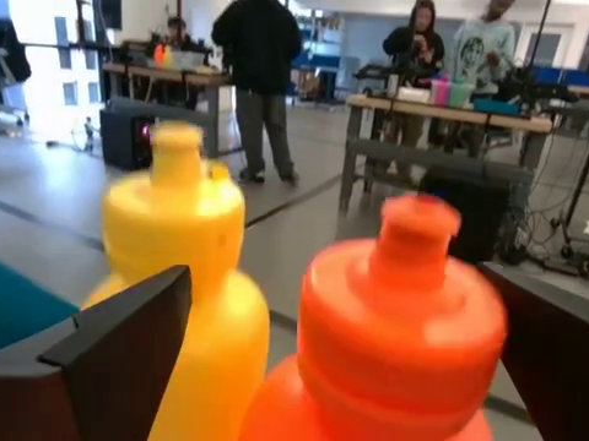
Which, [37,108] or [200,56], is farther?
[37,108]

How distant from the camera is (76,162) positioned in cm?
346.2

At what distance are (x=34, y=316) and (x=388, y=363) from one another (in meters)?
0.294

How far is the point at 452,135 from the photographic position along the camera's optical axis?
8.875 ft

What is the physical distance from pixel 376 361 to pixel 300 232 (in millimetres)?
2449

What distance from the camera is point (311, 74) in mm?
5383

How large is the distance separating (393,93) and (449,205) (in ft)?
2.820

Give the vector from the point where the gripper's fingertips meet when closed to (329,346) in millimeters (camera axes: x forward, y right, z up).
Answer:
(-27, -6, -8)

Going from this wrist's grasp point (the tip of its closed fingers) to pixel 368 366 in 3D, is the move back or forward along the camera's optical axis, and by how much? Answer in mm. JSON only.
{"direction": "back", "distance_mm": 32}

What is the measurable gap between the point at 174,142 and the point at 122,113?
344.4 cm

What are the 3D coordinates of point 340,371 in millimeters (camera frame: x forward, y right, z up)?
(81, 9, -31)

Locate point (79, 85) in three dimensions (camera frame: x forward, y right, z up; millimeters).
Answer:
(4576, -2456, 1549)

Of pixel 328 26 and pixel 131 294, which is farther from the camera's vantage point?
pixel 328 26

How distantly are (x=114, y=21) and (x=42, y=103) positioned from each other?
143.3 cm

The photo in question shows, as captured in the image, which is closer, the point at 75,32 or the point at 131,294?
the point at 131,294

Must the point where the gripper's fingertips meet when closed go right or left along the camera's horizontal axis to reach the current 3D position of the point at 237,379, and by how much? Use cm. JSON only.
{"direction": "left", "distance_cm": 3.3}

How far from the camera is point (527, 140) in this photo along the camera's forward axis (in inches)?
92.36

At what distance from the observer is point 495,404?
55.87 inches

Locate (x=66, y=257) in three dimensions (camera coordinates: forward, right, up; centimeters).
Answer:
(204.2, -115.2, -18.9)

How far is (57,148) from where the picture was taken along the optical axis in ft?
12.295

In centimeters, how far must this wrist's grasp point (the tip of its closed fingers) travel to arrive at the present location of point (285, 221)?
255.9

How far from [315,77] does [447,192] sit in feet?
11.887

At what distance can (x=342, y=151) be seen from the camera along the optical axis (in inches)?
177.68

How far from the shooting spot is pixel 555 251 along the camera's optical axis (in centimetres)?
250.6

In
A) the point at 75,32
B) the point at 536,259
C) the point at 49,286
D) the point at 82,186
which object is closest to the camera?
the point at 49,286

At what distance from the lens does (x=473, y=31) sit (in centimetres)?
296.3

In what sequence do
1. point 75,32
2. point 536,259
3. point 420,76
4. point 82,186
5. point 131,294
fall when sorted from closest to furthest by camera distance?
1. point 131,294
2. point 536,259
3. point 420,76
4. point 82,186
5. point 75,32
